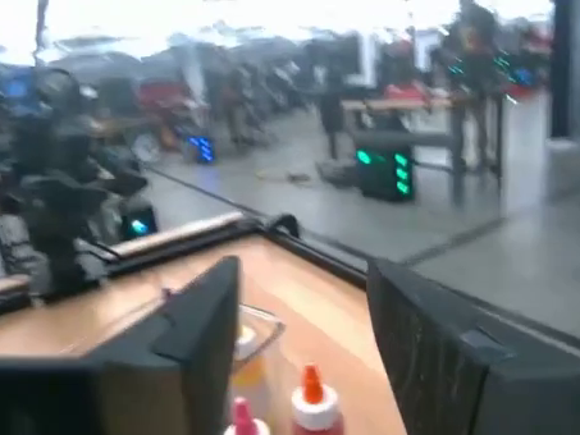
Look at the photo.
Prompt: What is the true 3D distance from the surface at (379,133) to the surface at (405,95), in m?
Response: 0.36

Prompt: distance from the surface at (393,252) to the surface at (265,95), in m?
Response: 3.24

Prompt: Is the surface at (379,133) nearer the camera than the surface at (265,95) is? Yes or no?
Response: yes

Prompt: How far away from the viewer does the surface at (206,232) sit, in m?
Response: 0.85

